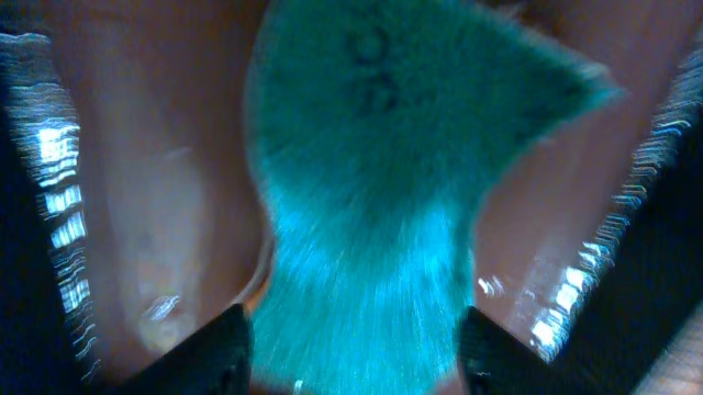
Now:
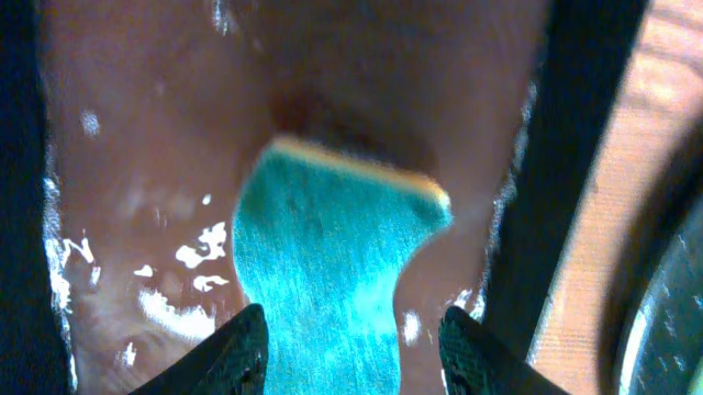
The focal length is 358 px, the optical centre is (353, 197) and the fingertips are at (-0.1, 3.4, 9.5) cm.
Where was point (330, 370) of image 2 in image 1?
[378, 314]
